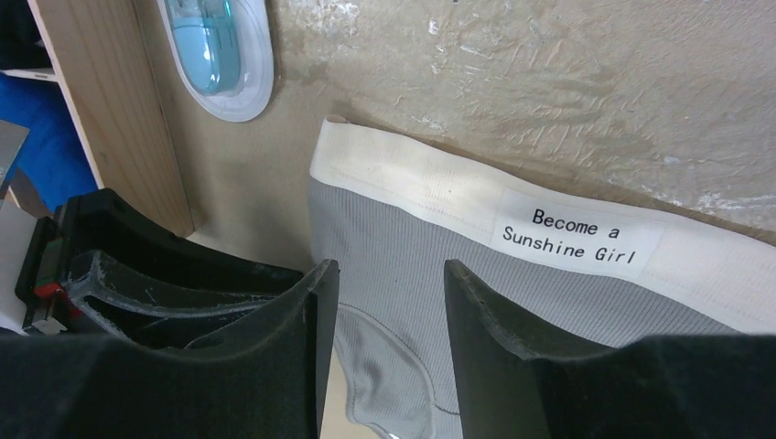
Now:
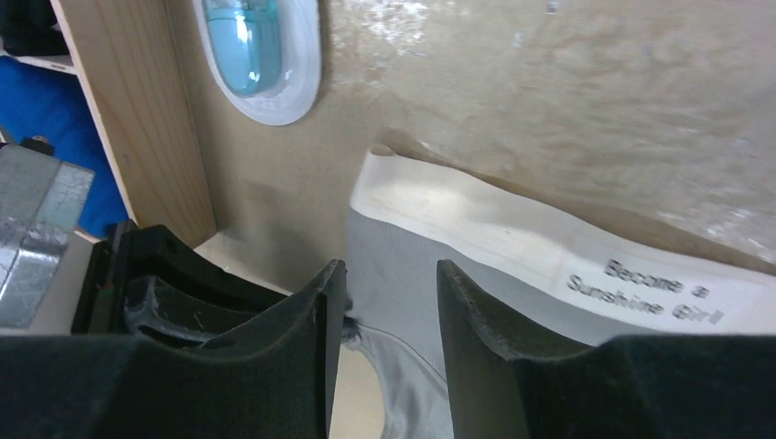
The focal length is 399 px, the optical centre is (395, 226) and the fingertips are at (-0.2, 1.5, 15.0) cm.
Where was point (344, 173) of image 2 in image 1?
[302, 161]
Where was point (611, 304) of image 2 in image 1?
[540, 250]
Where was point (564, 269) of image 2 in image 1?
[498, 221]
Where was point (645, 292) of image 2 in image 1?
[569, 237]
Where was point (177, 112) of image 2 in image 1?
[152, 117]
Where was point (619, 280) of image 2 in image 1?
[545, 227]
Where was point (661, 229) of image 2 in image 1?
[571, 179]
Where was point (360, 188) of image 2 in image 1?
[318, 156]
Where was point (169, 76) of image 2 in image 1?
[143, 84]
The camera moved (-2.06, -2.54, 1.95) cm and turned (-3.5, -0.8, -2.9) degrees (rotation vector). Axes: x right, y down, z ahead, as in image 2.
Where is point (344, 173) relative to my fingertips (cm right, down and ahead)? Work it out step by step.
In image 1: (302, 161)
Lens distortion: small
Corrected for the turn = (302, 161) rotated by (3.5, 0.8, 2.9) degrees = (311, 131)
Shift in y = 131 - 173 = -42 px
Pixels from centre = 131 - 226 = -95 px
Depth = (focal length · move down - pixels from centre · move ahead) / shift = (399 · (-2.54) - (-95) · 1.95) / (-42) = (-1013.46 - (-185.25)) / (-42) = -828.21 / (-42) = 19.7 cm
Right of the camera = (x - centre x) · depth / focal length = (344 - 395) · 19.7 / 399 = -2.5 cm
Down from the camera = (y - centre y) · depth / focal length = (173 - 226) · 19.7 / 399 = -2.6 cm
From the fingertips = (right, down, depth) - fingertips = (-2.5, -2.6, 19.7) - (-0.2, 1.5, 15.0) = (-2.3, -4.1, 4.7) cm
If I closed now, would that point be between the fingertips? no
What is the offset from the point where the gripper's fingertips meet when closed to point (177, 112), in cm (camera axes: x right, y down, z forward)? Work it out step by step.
In image 1: (152, 117)
Lens distortion: small
Corrected for the turn = (152, 117) rotated by (3.5, 0.8, 2.9) degrees = (161, 79)
Shift in y = 79 - 112 = -33 px
Pixels from centre = 79 - 226 = -147 px
Depth = (focal length · move down - pixels from centre · move ahead) / shift = (399 · (-2.54) - (-147) · 1.95) / (-33) = (-1013.46 - (-286.65)) / (-33) = -726.81 / (-33) = 22.0 cm
Right of the camera = (x - centre x) · depth / focal length = (177 - 395) · 22.0 / 399 = -12.0 cm
Down from the camera = (y - centre y) · depth / focal length = (112 - 226) · 22.0 / 399 = -6.3 cm
From the fingertips = (right, down, depth) - fingertips = (-12.0, -6.3, 22.0) - (-0.2, 1.5, 15.0) = (-11.8, -7.8, 7.0) cm
If I closed now, would that point be between the fingertips? no
